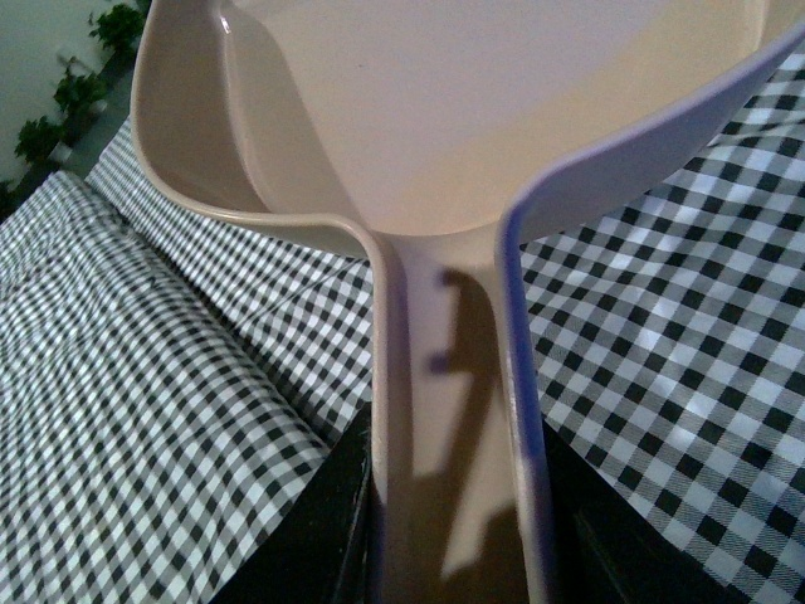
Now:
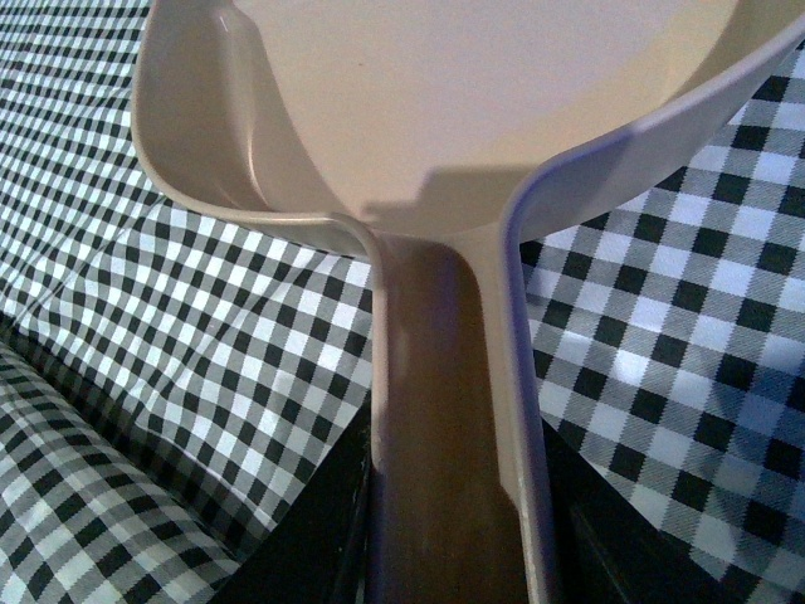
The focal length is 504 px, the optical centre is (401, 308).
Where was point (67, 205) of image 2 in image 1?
[287, 250]
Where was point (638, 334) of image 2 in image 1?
[690, 415]
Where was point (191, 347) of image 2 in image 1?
[367, 367]
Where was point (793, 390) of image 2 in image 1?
[793, 473]
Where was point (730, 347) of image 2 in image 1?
[753, 436]
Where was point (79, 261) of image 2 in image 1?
[292, 291]
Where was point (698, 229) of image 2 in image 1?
[745, 351]
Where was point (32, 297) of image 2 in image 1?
[252, 311]
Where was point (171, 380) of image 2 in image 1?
[349, 387]
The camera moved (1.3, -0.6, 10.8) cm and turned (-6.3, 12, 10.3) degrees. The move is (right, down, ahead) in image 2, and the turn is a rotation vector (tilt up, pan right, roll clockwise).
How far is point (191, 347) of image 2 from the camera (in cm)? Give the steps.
Match in image 1: (367, 367)
Lens distortion: small
With the camera's turn undone = (367, 367) rotated by (6.3, -12, -10.3) degrees = (266, 327)
Shift in x = 266 - 191 = 75 px
Pixels from centre = 266 - 401 = -135 px
Depth = (focal length * move right - pixels from centre * move ahead) / shift = (504 * 1.3 - (-135) * 10.8) / 75 = (655.2 - (-1458)) / 75 = 2113.2 / 75 = 28.2 cm
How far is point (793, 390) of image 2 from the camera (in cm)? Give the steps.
Match in image 1: (793, 473)
Lens distortion: small
With the camera's turn undone = (793, 473) rotated by (6.3, -12, -10.3) degrees = (654, 344)
Shift in x = 654 - 793 = -139 px
Pixels from centre = 654 - 401 = 253 px
Depth = (focal length * move right - pixels from centre * move ahead) / shift = (504 * 1.3 - 253 * 10.8) / (-139) = (655.2 - 2732.4) / (-139) = -2077.2 / (-139) = 14.9 cm
